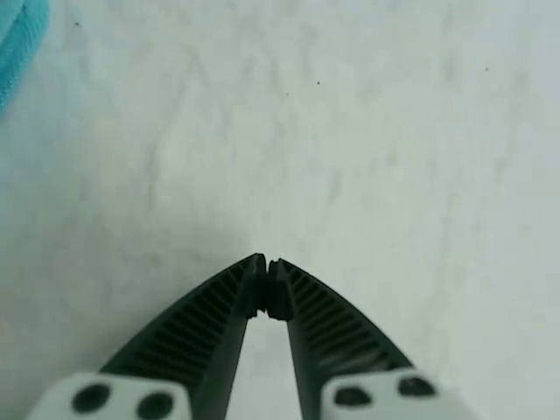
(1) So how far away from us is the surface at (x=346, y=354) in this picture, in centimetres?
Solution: About 9.0cm.
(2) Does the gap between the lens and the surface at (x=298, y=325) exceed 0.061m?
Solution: Yes.
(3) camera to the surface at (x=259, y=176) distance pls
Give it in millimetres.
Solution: About 170mm.
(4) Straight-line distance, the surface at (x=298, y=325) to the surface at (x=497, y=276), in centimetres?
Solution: About 13.1cm.
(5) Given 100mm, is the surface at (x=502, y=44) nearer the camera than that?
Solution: No.
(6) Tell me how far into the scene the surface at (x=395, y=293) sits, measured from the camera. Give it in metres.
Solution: About 0.176m.
